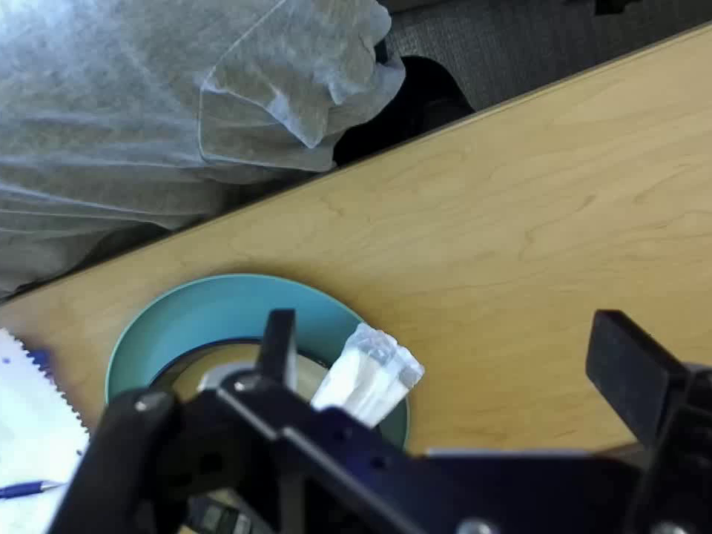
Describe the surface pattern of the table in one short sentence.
The table has a light wood-grain pattern.

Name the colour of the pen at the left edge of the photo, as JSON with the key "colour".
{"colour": "blue"}

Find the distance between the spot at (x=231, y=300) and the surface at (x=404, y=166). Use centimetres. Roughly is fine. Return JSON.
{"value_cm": 18}

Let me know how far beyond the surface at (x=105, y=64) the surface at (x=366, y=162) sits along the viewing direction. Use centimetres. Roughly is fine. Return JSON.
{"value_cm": 8}

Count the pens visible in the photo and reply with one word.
One

